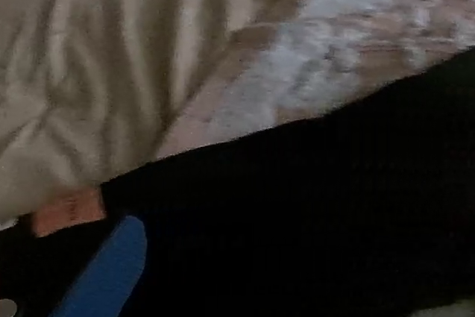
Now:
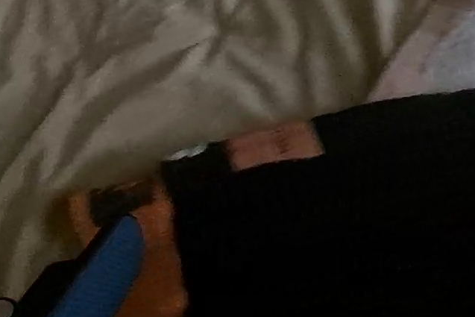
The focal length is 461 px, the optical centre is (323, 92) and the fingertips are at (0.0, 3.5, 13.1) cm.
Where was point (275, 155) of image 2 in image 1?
[67, 221]
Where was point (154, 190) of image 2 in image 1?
out of view
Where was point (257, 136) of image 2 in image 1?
[56, 205]
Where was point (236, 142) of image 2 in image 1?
[39, 213]
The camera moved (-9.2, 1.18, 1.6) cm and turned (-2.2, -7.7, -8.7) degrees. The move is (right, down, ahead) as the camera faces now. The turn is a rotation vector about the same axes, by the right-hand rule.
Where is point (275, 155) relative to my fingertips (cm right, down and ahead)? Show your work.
Match in image 1: (67, 221)
Lens distortion: too large to triangulate
Depth by eye ~ 21.3 cm
Right of the camera = (x - centre x) * depth / focal length = (275 - 323) * 21.3 / 461 = -2.2 cm
Down from the camera = (y - centre y) * depth / focal length = (155 - 92) * 21.3 / 461 = 2.9 cm
From the fingertips = (right, down, depth) - fingertips = (-2.2, 2.9, 21.3) - (0.0, 3.5, 13.1) = (-2.2, -0.6, 8.2) cm
Is that point where the fingertips would close? no
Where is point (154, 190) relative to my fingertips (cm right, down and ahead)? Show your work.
Match in image 1: out of view, so can't triangulate
Depth by eye ~ 19.3 cm
Right of the camera ~ -7.5 cm
Down from the camera ~ 4.4 cm
From the fingertips = (right, down, depth) - fingertips = (-7.5, 4.4, 19.3) - (0.0, 3.5, 13.1) = (-7.5, 0.9, 6.2) cm
Is that point where the fingertips would close? no
